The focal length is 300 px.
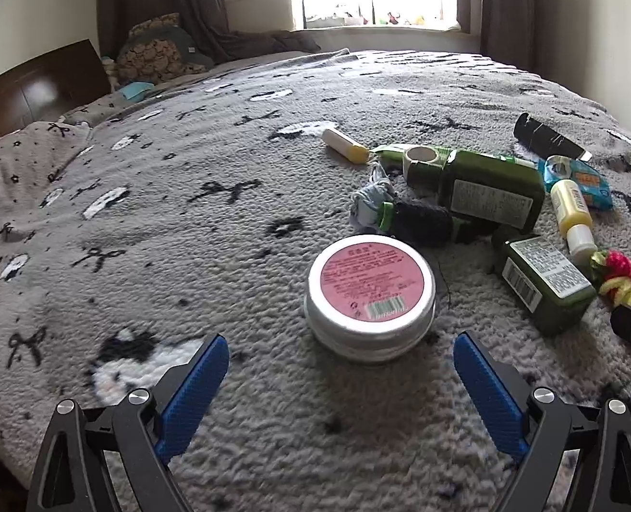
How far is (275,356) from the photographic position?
149mm

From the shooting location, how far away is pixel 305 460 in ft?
0.35

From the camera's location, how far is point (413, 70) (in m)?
0.59

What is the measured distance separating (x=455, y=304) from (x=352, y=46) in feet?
5.37

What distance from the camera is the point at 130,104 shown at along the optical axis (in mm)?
887

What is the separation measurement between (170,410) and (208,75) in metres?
1.42

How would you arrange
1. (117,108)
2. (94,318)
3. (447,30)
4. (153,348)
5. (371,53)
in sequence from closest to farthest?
(153,348) < (94,318) < (117,108) < (371,53) < (447,30)

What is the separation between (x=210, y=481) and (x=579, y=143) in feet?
1.88

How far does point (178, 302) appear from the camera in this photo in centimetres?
18.5

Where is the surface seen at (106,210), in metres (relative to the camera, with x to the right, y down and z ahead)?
(-0.282, -0.059, 0.322)

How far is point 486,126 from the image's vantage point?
33.4 cm

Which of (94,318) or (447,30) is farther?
(447,30)

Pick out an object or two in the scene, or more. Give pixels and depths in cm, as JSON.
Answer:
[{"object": "pink label", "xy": [370, 291], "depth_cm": 13.7}, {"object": "small dark bottle", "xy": [419, 221], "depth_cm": 17.7}, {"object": "green box", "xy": [547, 279], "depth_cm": 12.4}, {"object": "big green bottle", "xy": [491, 192], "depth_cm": 17.6}, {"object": "grey fleece blanket", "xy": [199, 243], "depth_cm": 23.1}]

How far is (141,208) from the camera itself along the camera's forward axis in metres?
0.30

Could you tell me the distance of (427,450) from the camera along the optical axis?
0.10 m

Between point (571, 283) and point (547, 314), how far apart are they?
0.078 ft

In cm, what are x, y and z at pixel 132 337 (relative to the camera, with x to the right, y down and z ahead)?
(-12.5, 5.4, 16.7)

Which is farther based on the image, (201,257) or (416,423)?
(201,257)
